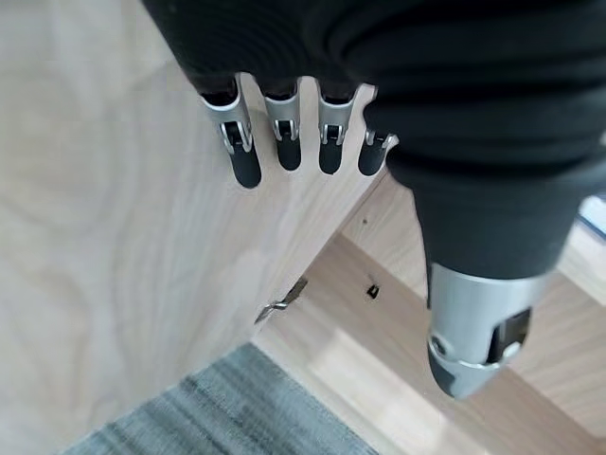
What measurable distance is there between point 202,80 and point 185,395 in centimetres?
46.6

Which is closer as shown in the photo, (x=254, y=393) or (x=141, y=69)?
(x=141, y=69)

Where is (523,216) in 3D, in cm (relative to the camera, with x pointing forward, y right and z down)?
(6.1, 4.4, -0.6)

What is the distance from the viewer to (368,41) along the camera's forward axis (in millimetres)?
54

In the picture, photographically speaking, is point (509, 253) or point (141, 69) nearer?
point (509, 253)

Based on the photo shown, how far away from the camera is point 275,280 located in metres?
0.348

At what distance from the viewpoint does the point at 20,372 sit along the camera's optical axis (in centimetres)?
17.7

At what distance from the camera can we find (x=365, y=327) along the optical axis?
0.582m

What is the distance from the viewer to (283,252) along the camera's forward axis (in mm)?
294

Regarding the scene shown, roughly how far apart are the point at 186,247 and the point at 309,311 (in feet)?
1.295

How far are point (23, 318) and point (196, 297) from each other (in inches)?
4.51

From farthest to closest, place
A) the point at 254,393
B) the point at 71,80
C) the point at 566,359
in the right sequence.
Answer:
the point at 566,359 → the point at 254,393 → the point at 71,80

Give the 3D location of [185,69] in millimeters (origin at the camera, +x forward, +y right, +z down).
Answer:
(75, -32, -45)

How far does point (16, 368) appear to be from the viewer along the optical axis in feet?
0.565

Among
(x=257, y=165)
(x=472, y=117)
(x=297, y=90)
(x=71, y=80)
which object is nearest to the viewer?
(x=472, y=117)

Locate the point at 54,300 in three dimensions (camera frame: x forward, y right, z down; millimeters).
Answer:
(150, -130, 29)

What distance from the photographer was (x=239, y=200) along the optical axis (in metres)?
0.180

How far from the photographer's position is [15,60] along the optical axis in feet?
0.239

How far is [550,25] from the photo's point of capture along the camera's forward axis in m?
0.044

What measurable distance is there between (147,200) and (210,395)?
0.405 meters

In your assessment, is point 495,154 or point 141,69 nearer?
point 495,154

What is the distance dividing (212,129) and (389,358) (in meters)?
0.544

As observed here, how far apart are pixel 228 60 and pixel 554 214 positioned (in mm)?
78
